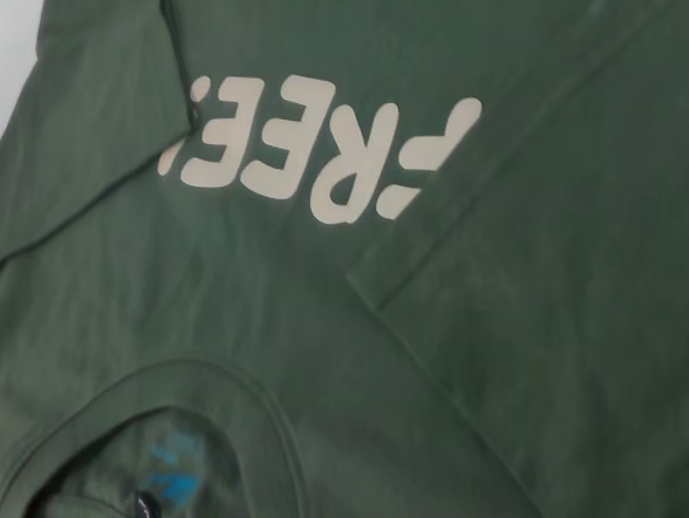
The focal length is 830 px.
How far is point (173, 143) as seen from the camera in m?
0.409

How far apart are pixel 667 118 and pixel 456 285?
0.272ft

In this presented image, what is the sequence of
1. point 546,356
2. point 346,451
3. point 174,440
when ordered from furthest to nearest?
point 174,440
point 346,451
point 546,356

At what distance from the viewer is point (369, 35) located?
34.6cm

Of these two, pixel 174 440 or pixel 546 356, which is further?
pixel 174 440

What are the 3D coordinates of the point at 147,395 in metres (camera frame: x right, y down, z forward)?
(-0.085, 0.058, 0.360)

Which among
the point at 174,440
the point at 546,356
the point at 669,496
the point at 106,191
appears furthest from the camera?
the point at 106,191

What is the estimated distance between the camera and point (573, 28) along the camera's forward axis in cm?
28.2

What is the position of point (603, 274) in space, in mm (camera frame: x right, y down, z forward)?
(77, 4, 246)

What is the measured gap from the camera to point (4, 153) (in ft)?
1.691

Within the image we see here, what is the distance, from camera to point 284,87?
1.214ft

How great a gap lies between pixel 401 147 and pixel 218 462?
13.9 centimetres

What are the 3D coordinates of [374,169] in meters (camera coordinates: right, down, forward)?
(0.011, -0.034, 0.320)

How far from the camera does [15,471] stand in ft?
1.288

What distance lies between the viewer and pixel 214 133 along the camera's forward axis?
1.286 feet

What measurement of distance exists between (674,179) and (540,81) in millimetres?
63

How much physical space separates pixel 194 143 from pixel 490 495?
0.229m

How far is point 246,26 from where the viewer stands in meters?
0.402

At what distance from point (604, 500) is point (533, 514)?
0.070ft

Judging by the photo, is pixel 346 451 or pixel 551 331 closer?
pixel 551 331

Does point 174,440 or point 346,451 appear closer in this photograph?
point 346,451

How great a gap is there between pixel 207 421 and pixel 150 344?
0.185 ft

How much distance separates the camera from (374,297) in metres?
0.299
